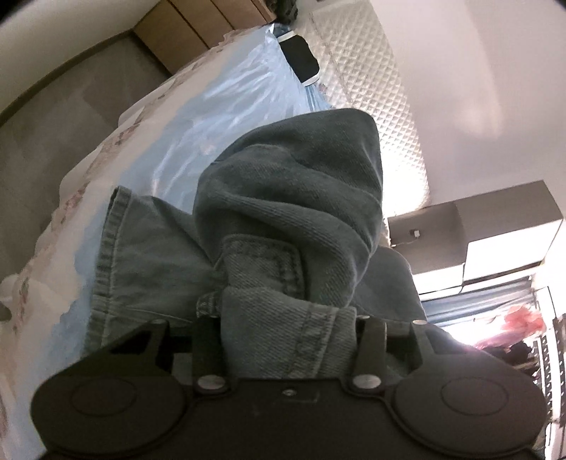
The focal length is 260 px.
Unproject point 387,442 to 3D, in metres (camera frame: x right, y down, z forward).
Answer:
(0.020, 0.041, 0.041)

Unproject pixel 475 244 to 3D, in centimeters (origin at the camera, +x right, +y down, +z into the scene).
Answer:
(146.8, -0.7, 170.4)

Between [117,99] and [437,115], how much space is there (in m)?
1.745

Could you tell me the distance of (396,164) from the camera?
1.629 metres

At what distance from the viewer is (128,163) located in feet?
0.954

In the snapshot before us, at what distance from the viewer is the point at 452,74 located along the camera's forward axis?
1.091 m

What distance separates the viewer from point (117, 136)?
1.171ft

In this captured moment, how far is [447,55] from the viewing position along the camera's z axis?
1004mm

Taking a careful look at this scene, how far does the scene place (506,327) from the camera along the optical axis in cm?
155.1

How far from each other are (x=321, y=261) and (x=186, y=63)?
4.056 ft

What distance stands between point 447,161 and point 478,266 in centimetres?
101.8

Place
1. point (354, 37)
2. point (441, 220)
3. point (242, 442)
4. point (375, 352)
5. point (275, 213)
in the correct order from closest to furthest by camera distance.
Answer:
point (242, 442) → point (375, 352) → point (275, 213) → point (354, 37) → point (441, 220)

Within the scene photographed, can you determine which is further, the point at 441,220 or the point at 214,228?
the point at 441,220

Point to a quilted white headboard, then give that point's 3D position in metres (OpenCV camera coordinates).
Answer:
[382,106], at (0.538, -0.811, 1.314)

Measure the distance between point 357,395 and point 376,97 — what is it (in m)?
1.578

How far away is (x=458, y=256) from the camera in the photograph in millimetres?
1924

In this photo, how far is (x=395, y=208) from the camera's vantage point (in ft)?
6.361

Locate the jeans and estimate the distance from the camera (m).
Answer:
[294, 198], 0.116 m

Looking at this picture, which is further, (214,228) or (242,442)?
(214,228)
